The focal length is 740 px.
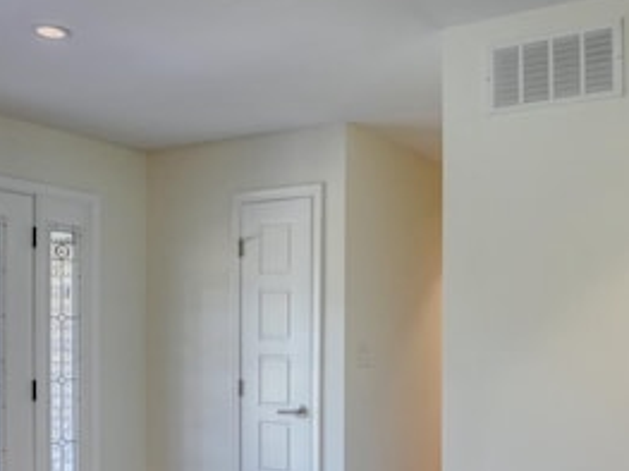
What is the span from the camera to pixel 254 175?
175 inches

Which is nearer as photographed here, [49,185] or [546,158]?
[546,158]

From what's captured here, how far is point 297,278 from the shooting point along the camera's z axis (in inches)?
164

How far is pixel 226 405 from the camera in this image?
14.4 ft

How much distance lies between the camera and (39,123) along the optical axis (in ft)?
14.2

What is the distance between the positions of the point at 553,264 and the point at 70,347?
2.95 m

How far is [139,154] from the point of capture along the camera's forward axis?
4941 mm

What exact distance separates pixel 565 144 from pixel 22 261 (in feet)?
9.66

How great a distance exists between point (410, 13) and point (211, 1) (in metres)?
0.69

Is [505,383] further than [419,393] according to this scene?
No

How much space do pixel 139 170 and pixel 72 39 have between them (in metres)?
1.89

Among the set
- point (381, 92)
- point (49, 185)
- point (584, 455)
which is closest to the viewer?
point (584, 455)

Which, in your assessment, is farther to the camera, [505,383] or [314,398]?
[314,398]

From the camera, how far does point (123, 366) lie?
4664 mm

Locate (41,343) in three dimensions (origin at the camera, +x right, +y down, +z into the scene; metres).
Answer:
(-1.50, 0.61, 4.19)

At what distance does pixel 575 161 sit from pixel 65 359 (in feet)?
10.2

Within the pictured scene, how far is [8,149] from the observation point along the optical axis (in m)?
4.21

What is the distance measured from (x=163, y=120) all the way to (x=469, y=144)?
6.54 feet

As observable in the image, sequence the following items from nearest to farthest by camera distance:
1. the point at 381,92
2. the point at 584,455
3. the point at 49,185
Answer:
1. the point at 584,455
2. the point at 381,92
3. the point at 49,185

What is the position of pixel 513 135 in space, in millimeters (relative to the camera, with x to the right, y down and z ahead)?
(721, -352, 2697)

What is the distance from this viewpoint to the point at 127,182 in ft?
15.9

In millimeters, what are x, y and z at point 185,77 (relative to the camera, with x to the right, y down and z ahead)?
(-558, -675, 3479)

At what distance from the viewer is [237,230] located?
4.44 m
